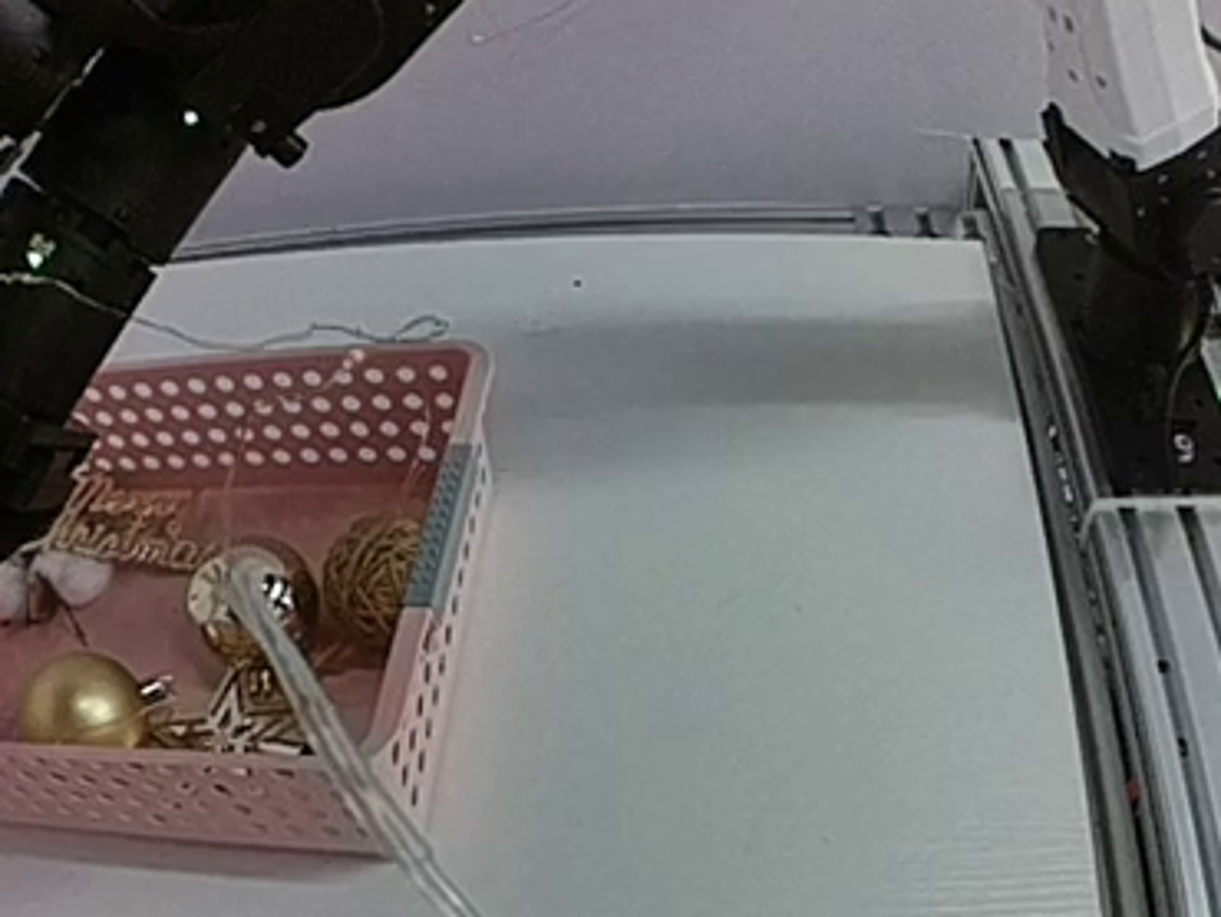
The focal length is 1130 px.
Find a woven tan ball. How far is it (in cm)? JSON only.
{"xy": [371, 565], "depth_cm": 43.4}
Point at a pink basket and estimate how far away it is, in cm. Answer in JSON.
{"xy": [282, 443], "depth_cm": 50.8}
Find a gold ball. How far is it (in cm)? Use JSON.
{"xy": [84, 700], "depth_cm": 40.7}
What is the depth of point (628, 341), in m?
0.584
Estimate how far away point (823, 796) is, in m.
0.422
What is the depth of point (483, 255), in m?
0.640
